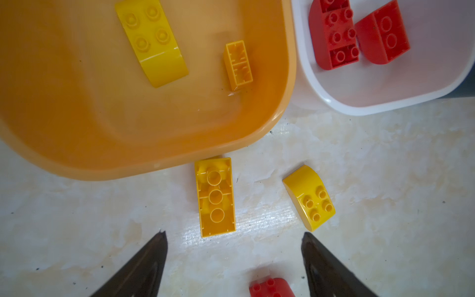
Input: Please report the distance between the fingertips and the studs-up yellow brick located at <309, 198>.
A. 39.7 centimeters B. 10.6 centimeters C. 20.5 centimeters
Output: B
Input: Please report the distance between the fingertips and the upturned yellow brick located at <216, 198>.
A. 10.1 centimeters B. 5.8 centimeters
Output: B
Input: Please report the distance between the fingertips and the yellow tub located at <129, 143>.
A. 11.6 centimeters B. 3.7 centimeters C. 6.6 centimeters
Output: A
